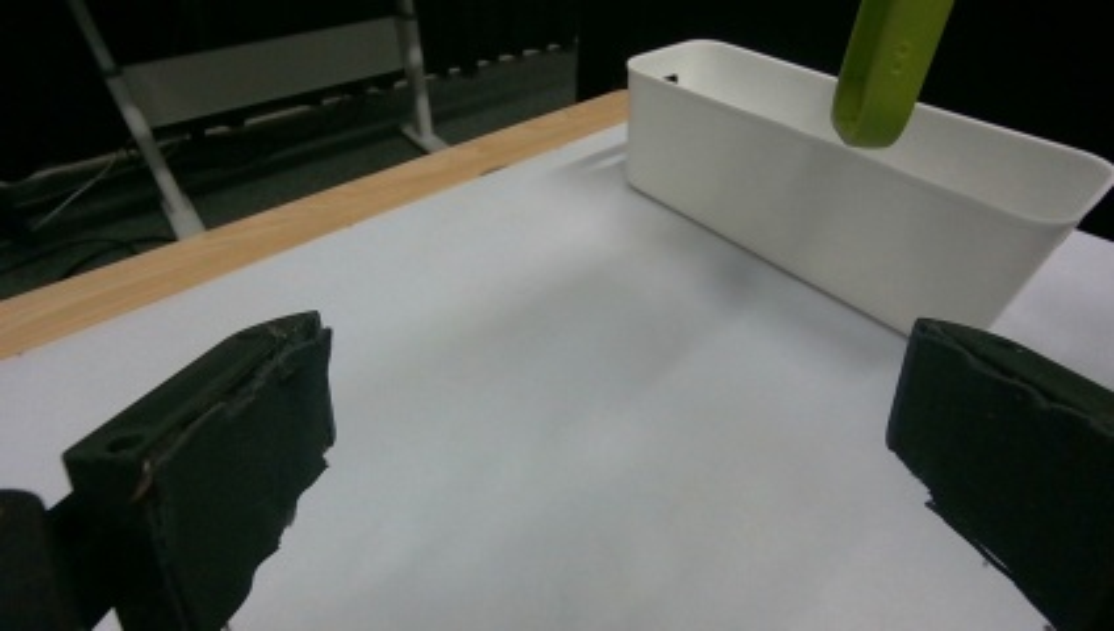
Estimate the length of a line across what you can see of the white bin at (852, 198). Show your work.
True span ≈ 25.7 cm
Edges: (629, 132), (1045, 257)
Apparent span = √((1045 − 629)² + (257 − 132)²) = 434 px
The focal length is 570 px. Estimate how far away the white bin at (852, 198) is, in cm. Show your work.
Distance = focal length × true span ÷ apparent span = 570 × 25.7 ÷ 434 = 33.8 cm
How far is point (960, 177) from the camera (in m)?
0.348
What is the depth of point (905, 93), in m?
0.170
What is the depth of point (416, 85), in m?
1.785
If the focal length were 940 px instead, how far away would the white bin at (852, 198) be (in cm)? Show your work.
Distance = focal length × true span ÷ apparent span = 940 × 25.7 ÷ 434 = 55.7 cm
